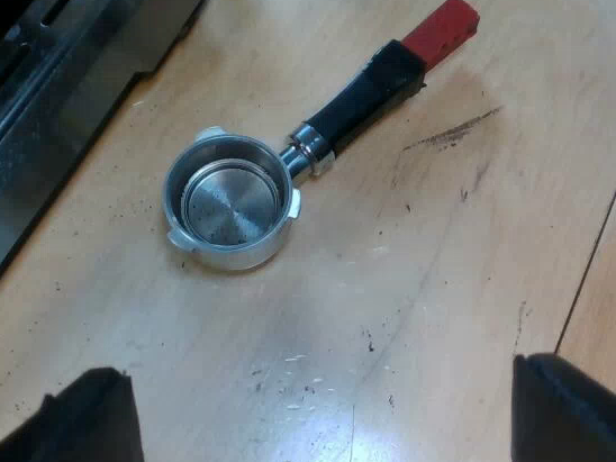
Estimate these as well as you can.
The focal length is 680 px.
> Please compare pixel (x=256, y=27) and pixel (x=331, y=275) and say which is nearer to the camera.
Pixel (x=331, y=275)
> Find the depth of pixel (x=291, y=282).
Around 0.332 m
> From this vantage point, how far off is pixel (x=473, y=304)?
Around 0.334 m
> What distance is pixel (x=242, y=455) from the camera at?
Around 0.299 m
